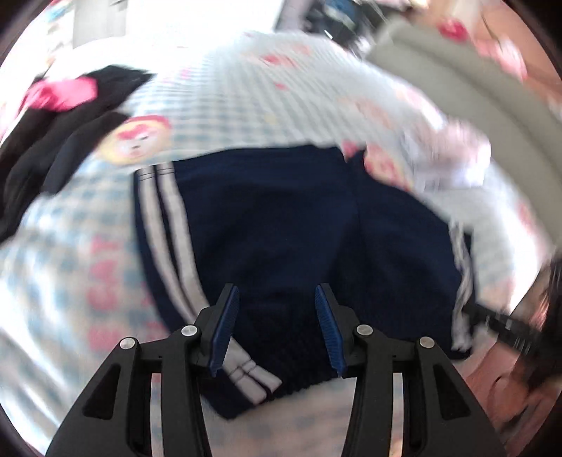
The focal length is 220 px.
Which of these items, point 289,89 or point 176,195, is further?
point 289,89

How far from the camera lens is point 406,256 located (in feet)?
0.672

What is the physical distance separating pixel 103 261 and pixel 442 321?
321mm

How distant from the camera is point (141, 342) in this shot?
4.21 inches

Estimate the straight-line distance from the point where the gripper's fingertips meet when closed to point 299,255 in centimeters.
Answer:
4.7

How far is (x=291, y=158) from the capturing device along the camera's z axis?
24.9 cm

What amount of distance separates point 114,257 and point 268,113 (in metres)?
0.308

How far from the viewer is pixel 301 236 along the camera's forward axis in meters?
0.184

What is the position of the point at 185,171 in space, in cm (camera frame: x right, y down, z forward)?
(-8.8, -6.1, 19.4)

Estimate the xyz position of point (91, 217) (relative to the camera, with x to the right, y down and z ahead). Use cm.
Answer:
(-15.8, -1.4, 13.6)

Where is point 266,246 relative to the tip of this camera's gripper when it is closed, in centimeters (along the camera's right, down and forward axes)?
(-0.7, -2.4, 3.8)

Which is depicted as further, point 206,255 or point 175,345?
point 206,255

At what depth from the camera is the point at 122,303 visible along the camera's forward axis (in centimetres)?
11.4

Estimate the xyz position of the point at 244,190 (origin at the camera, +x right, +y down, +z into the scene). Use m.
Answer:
(-0.028, -0.038, 0.191)

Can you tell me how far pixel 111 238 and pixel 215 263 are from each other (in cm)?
9.0

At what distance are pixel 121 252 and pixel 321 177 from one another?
0.215m

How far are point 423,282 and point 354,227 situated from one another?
10.3cm

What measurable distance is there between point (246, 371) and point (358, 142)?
0.386 metres

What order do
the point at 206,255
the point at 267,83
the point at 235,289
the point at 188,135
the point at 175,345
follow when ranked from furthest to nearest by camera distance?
the point at 267,83, the point at 188,135, the point at 206,255, the point at 235,289, the point at 175,345

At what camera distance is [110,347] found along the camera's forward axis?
3.66 inches

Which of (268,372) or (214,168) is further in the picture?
(214,168)

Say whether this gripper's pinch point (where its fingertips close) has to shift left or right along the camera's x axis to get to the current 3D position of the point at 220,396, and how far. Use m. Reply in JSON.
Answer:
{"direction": "left", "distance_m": 0.034}

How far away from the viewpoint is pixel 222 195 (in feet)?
0.592

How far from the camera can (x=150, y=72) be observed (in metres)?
0.347

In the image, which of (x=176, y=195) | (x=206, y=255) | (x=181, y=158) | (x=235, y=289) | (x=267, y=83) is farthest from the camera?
(x=267, y=83)

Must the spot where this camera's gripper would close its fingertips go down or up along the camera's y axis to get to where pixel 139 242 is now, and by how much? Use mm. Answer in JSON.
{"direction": "up", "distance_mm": 28}

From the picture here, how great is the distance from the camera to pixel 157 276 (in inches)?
5.25
